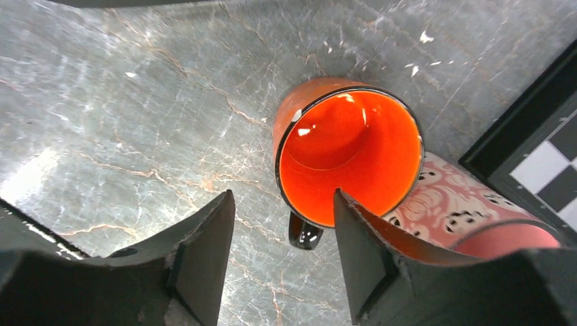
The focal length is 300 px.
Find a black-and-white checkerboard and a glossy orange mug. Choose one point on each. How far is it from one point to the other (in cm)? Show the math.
Black-and-white checkerboard: at (546, 171), depth: about 24.1 cm
Glossy orange mug: at (347, 140), depth: about 24.5 cm
Gap in the image plane: about 16.6 cm
Depth gap = 24.5 - 24.1 = 0.4 cm
Total distance = sqrt(gap in the image plane^2 + depth gap^2) = sqrt(16.6^2 + 0.4^2) = 16.6 cm
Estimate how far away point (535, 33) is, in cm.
23.4
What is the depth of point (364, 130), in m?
0.240
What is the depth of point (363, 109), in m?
0.234
